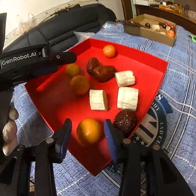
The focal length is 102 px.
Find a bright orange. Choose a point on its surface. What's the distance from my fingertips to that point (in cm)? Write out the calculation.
Where the fingertips would meet: at (87, 122), depth ≈ 12.9 cm
Bright orange: at (88, 131), depth ≈ 11.2 cm
Ahead = object depth − fingertip depth = 11.2 − 12.9 = -1.7 cm
Right of the fingertips ≈ 0.1 cm
Down from the fingertips ≈ 0.6 cm
Total distance = √(ahead² + right² + down²) = √((-1.7)² + 0.1² + 0.6²) = 1.8 cm
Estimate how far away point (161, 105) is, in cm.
14.3
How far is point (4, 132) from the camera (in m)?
0.088
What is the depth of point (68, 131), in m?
0.098
